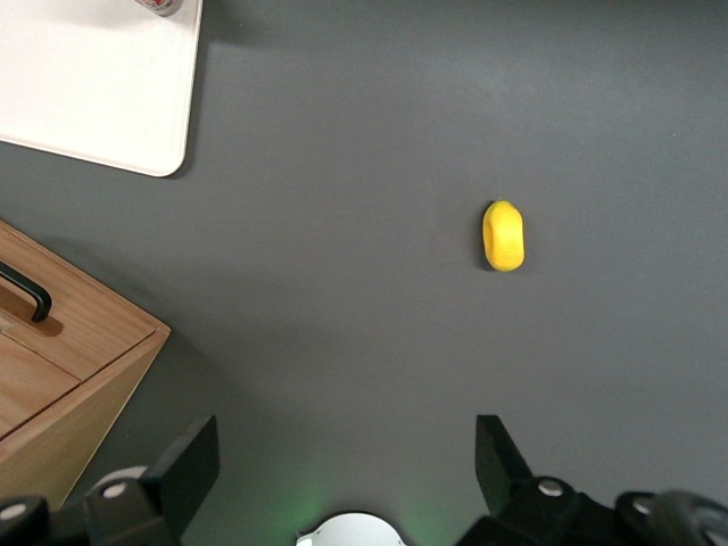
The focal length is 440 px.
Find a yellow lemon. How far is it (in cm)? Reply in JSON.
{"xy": [502, 221], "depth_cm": 50.5}
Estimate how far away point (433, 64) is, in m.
0.502
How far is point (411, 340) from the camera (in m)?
0.590
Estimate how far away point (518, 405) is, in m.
0.613
